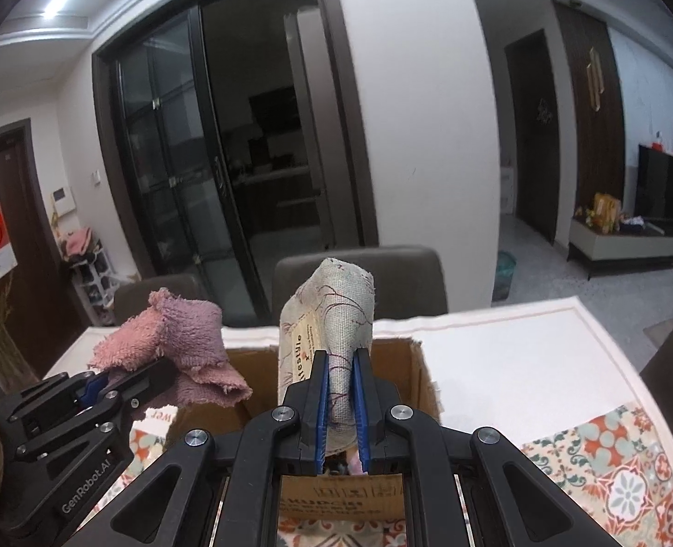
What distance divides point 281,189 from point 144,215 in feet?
6.257

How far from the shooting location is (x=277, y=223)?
11.216 ft

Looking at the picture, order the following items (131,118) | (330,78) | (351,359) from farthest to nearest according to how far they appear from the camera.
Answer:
(131,118), (330,78), (351,359)

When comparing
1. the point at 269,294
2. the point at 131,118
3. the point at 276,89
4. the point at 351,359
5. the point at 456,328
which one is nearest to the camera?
the point at 351,359

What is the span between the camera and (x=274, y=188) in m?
3.232

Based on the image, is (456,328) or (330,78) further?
(330,78)

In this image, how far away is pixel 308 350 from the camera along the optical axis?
0.143m

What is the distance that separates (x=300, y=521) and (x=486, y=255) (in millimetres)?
1366

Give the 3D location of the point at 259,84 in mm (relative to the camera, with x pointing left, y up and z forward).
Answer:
(918, 2236, 2750)

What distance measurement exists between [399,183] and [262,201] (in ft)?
8.125

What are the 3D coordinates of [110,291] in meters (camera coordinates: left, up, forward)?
(1.568, -0.105, 1.515)

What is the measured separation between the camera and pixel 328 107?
1.221 meters

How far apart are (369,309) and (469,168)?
48.00 inches

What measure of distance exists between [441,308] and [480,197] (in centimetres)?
85.3

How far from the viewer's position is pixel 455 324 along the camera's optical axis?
495mm

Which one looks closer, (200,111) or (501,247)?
(200,111)

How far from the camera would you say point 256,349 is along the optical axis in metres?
0.299

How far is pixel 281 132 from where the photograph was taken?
10.262 ft

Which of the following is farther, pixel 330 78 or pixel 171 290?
pixel 330 78

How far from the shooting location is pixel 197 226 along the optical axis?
5.072 feet

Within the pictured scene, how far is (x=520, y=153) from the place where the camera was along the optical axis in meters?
2.568

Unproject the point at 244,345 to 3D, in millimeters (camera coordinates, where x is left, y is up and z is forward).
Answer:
(188, -146, 547)

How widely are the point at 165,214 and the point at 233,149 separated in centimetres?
210.2
